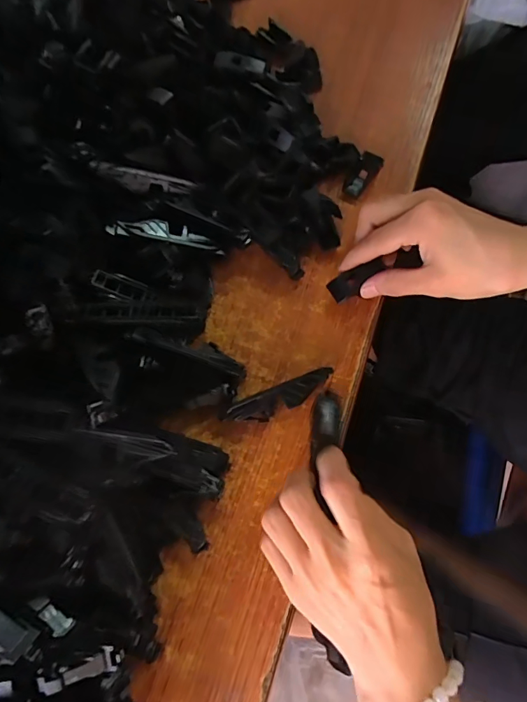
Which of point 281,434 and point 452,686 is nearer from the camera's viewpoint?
point 452,686

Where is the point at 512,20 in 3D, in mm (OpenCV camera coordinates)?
(288, -378, 464)

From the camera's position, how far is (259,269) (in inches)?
13.68

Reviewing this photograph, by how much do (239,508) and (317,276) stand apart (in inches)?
6.88

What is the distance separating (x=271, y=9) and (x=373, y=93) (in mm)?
132

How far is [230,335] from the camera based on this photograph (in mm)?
337

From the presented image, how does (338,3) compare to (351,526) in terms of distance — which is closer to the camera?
(351,526)

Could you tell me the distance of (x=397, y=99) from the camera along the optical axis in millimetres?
360

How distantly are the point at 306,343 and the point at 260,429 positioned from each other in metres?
0.070

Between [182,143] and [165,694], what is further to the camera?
[182,143]

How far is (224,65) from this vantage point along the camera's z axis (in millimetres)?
359

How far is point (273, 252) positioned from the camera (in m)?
0.331

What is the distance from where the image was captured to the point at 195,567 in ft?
0.980

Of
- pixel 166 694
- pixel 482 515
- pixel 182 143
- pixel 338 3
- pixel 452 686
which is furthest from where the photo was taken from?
pixel 482 515

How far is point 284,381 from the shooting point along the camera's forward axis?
0.316 metres

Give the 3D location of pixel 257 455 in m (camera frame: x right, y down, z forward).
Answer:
(0.000, 0.072, 0.311)

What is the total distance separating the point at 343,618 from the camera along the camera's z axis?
9.07 inches

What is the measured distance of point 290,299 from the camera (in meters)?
0.336

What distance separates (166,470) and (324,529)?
0.341 ft

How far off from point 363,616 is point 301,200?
0.876 ft

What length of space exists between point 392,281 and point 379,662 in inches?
8.80

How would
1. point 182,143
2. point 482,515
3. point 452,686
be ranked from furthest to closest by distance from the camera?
point 482,515, point 182,143, point 452,686

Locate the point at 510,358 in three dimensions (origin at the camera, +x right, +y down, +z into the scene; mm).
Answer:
(246, 7, 402)
